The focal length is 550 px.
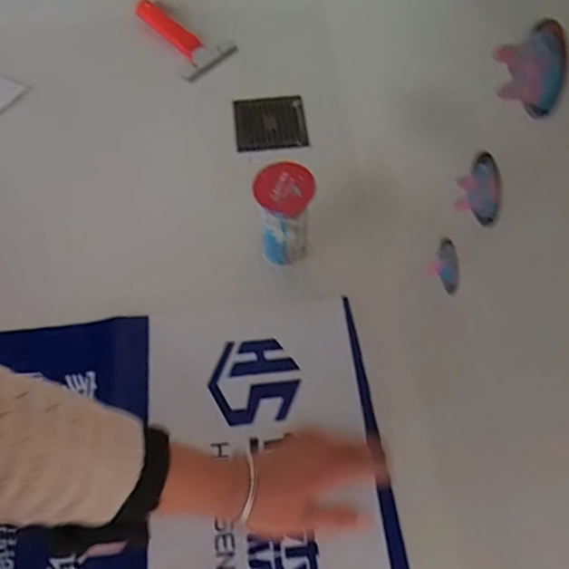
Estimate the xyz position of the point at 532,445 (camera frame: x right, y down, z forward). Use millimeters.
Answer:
(249, 161, 554)

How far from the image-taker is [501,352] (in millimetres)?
546

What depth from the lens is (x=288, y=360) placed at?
0.583m

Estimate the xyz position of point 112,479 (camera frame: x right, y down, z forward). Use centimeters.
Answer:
(-11.0, 12.5, 35.3)

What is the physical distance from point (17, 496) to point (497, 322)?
1.424 ft

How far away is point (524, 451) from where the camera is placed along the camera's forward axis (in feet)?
1.819

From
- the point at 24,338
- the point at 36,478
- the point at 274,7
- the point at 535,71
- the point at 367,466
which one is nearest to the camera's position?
the point at 535,71

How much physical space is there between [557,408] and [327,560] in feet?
0.890

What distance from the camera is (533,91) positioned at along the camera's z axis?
0.881 ft

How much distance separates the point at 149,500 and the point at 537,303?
39.5 cm

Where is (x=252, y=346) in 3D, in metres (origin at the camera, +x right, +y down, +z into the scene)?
(-0.034, 0.066, 0.589)

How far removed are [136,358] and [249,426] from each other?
0.138 meters

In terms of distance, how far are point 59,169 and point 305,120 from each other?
0.340m

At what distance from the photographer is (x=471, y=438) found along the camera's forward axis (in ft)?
1.822

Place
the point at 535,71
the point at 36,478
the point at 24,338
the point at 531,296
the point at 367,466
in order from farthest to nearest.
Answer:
the point at 24,338 → the point at 531,296 → the point at 367,466 → the point at 36,478 → the point at 535,71

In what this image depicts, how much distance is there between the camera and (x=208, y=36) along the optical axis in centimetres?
78.7

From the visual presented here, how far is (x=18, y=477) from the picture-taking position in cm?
31.5

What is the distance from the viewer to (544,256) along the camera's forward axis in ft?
1.724

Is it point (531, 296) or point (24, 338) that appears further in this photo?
point (24, 338)

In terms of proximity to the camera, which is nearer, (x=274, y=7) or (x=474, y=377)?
(x=474, y=377)

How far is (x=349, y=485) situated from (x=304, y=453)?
47 mm

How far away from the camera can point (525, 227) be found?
0.517 m

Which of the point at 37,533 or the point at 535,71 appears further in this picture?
the point at 37,533
